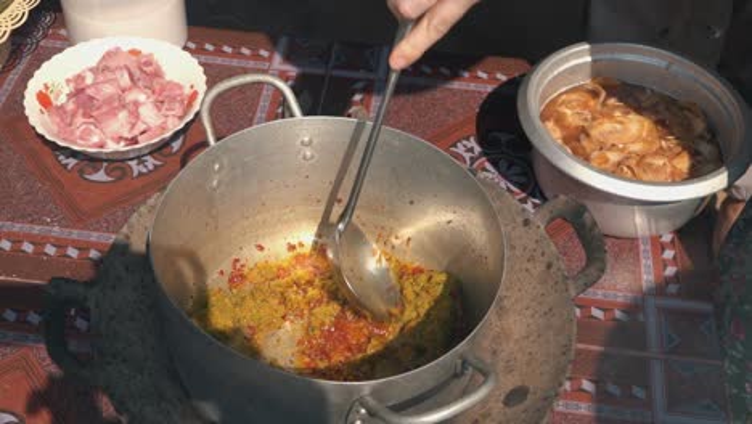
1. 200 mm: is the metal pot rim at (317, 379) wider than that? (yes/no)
yes
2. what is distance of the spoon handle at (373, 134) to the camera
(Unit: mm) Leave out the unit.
985
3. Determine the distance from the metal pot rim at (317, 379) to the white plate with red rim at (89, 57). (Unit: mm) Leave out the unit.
577
